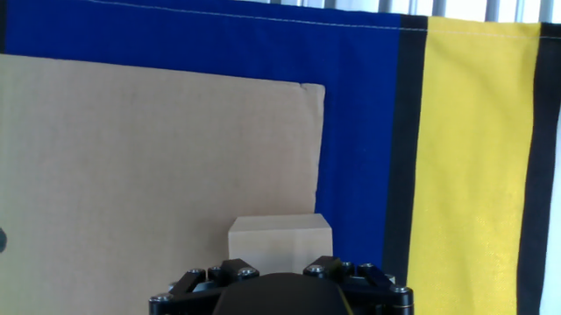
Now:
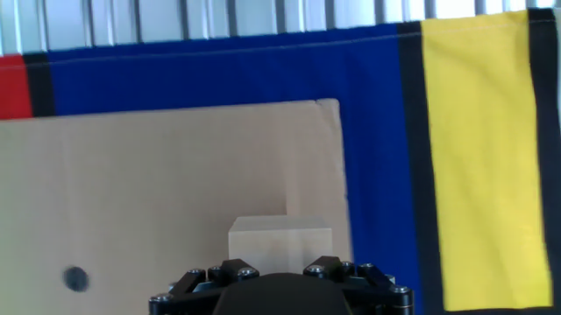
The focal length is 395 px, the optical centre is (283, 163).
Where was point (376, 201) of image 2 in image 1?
[349, 204]
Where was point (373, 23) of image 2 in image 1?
[377, 10]
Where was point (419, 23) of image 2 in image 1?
[426, 18]
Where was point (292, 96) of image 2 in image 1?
[275, 75]
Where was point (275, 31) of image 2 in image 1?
[268, 2]
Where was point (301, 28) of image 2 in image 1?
[298, 3]
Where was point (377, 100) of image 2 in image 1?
[367, 94]
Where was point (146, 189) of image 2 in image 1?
[95, 152]
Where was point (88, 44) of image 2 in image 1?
out of view
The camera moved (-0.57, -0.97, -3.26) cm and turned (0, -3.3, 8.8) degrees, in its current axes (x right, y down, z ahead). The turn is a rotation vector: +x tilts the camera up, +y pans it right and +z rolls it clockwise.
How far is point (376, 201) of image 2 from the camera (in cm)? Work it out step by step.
Match in image 1: (349, 204)
Lens distortion: small
With the camera's turn undone = (349, 204) rotated by (0, 3.3, -8.8) degrees = (378, 192)
Disparity in y = 192 - 201 = -9 px, too small to triangulate
Depth ≈ 32.2 cm
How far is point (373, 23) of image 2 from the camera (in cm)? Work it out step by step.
Match in image 1: (377, 10)
Lens distortion: small
With the camera's turn undone = (377, 10) rotated by (0, 3.3, -8.8) degrees = (376, -7)
Disparity in y = -7 - 23 = -30 px
Pixels from centre = -7 - 163 = -170 px
Depth = (focal length · move down - pixels from centre · move ahead) / disparity = (395 · (-0.97) - (-170) · (-3.26)) / (-30) = (-383.15 - 554.2) / (-30) = -937.35 / (-30) = 31.2 cm
